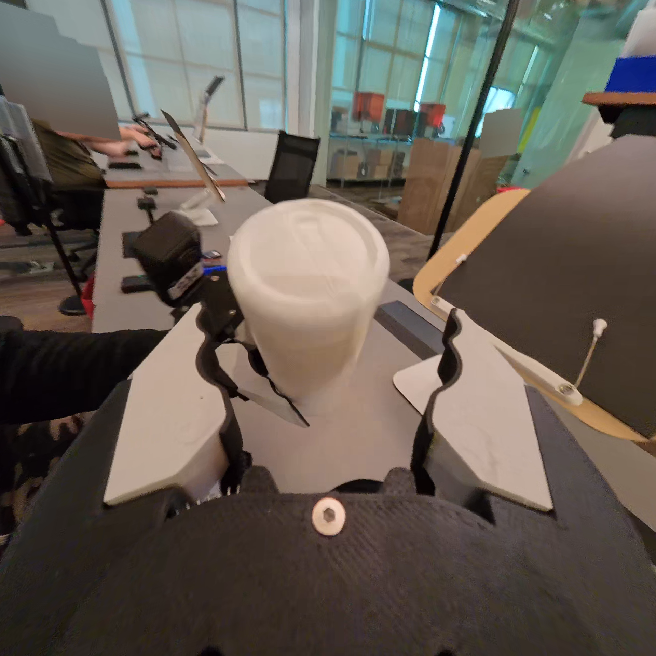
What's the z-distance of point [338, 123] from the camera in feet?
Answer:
about 15.5 feet
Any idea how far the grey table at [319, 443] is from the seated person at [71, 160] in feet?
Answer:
about 7.2 feet
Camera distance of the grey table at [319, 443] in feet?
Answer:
about 1.3 feet
